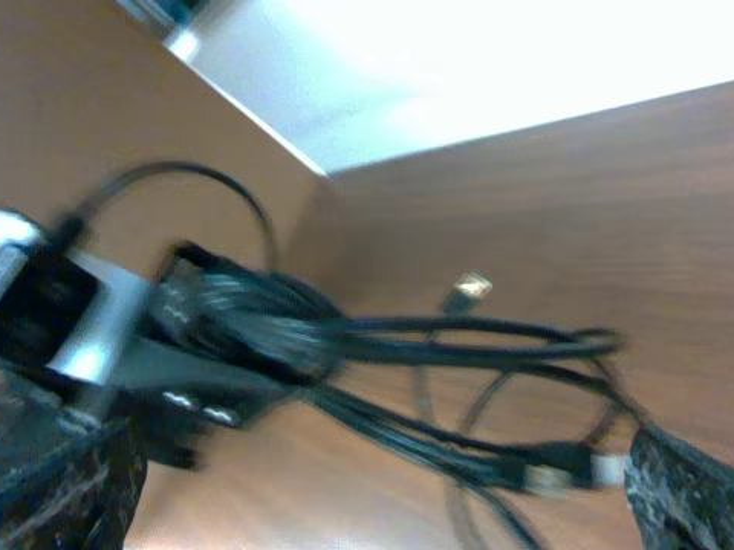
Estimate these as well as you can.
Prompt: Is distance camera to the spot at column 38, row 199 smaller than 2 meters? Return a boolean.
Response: True

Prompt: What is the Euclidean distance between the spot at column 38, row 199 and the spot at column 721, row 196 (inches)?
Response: 36.6 inches.

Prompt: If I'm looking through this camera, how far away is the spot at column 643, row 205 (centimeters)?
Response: 50.2 centimeters.

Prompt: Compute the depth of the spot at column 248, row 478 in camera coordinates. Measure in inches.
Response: 29.4 inches.

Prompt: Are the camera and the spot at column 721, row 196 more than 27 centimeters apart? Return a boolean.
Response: True

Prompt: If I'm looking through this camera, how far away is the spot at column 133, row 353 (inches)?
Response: 8.1 inches.

